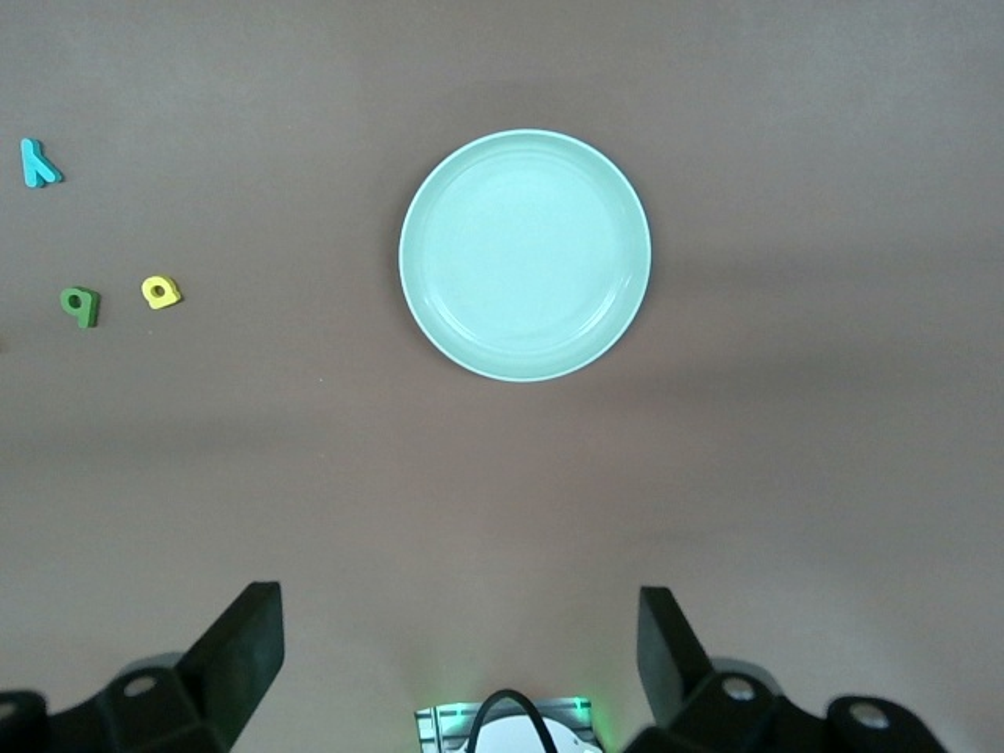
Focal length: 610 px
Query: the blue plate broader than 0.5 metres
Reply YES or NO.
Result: NO
